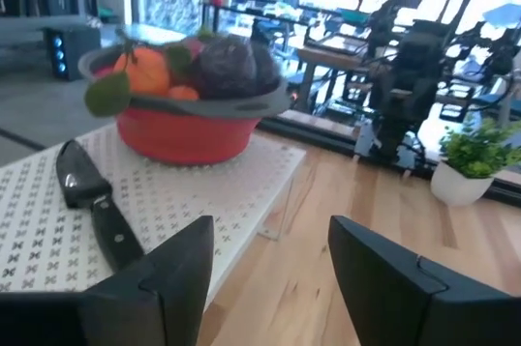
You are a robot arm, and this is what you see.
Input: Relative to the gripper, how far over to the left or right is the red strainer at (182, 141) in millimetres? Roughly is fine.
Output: 68 left
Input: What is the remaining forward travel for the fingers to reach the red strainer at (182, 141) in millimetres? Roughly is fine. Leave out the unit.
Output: 170
